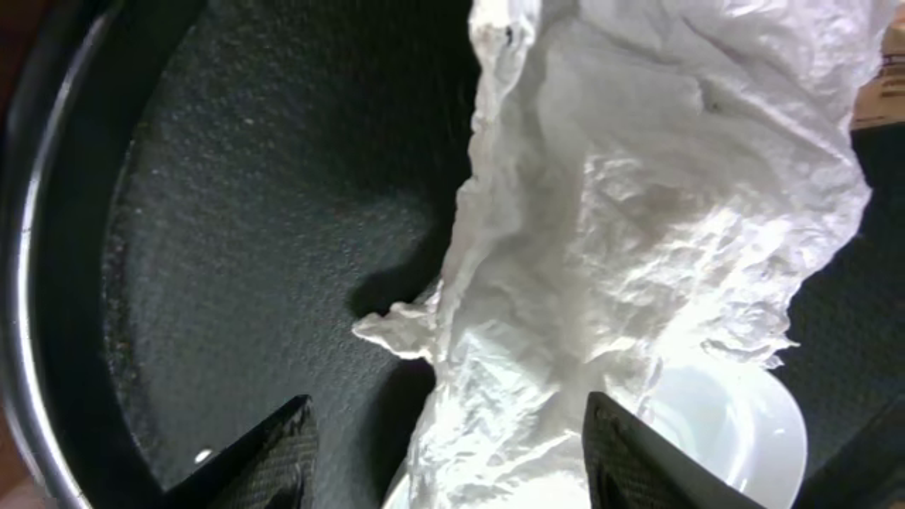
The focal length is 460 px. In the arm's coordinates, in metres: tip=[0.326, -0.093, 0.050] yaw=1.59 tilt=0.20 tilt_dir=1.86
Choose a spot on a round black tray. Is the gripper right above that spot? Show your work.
Round black tray: pixel (242, 212)
Spot straight below the gripper: (442, 389)
Offset right in the image ≈ -0.048 m
Offset up in the image ≈ 0.029 m
Image right, in the arm's axes = (cos(yaw), sin(yaw)) = (cos(1.59), sin(1.59)) = (-0.019, 1.000)
Image up, in the arm's axes = (-sin(yaw), cos(yaw)) = (-1.000, -0.019)
Move = offset right × image right + offset up × image up = -0.048 × (-0.019, 1.000) + 0.029 × (-1.000, -0.019) = (-0.028, -0.049) m
New position = tip + move = (0.326, -0.093) + (-0.028, -0.049) = (0.298, -0.142) m
Length of the move = √((-0.028)² + (-0.049)²) = 0.056 m
Lined up (within 0.02 m)? 0.056 ≥ 0.02, so no
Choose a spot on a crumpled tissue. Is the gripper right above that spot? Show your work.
Crumpled tissue: pixel (638, 212)
Spot straight below the gripper: (442, 389)
Offset right in the image ≈ 0.035 m
Offset up in the image ≈ 0.042 m
Image right, in the arm's axes = (cos(yaw), sin(yaw)) = (cos(1.59), sin(1.59)) = (-0.019, 1.000)
Image up, in the arm's axes = (-sin(yaw), cos(yaw)) = (-1.000, -0.019)
Move = offset right × image right + offset up × image up = 0.035 × (-0.019, 1.000) + 0.042 × (-1.000, -0.019) = (-0.043, 0.034) m
New position = tip + move = (0.326, -0.093) + (-0.043, 0.034) = (0.283, -0.059) m
Length of the move = √((-0.043)² + 0.034²) = 0.055 m
Lined up (within 0.02 m)? 0.055 ≥ 0.02, so no
